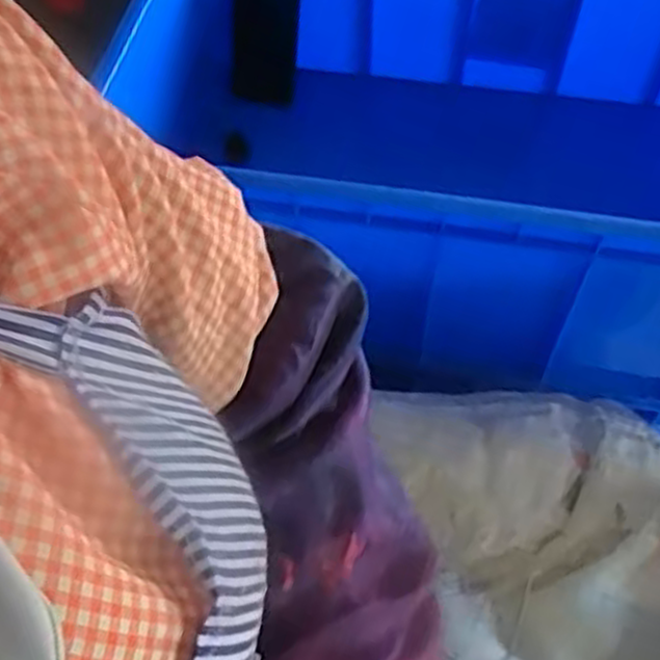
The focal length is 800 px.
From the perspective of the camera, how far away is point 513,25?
901 mm

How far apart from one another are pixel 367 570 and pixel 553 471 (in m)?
0.254

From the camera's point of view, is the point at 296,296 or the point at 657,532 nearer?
the point at 296,296

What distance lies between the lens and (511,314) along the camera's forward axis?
68.7 centimetres

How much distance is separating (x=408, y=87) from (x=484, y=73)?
0.307 feet

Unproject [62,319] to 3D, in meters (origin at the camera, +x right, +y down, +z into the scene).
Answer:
(-0.077, -0.003, 0.229)

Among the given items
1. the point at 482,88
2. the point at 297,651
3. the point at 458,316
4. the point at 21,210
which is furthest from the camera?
the point at 482,88

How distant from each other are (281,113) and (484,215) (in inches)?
20.51

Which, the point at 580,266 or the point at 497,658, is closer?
the point at 497,658

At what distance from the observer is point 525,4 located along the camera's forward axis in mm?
871

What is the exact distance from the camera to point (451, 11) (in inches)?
35.49

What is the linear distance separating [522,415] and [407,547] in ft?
0.929

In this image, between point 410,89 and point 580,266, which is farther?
point 410,89

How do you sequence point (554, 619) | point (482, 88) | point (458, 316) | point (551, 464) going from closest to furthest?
point (554, 619), point (551, 464), point (458, 316), point (482, 88)

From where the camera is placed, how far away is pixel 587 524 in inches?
21.66

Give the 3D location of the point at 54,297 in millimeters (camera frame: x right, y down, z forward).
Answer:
(-77, -9, 221)

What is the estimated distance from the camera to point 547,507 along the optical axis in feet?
1.833

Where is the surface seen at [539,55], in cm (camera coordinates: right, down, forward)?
(24.4, -32.0, 93.0)

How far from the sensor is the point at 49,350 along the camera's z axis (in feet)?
0.738

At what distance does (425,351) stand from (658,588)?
293 millimetres

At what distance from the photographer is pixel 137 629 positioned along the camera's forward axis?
0.213 m

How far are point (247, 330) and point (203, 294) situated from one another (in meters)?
0.030

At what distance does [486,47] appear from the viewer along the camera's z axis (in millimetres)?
939
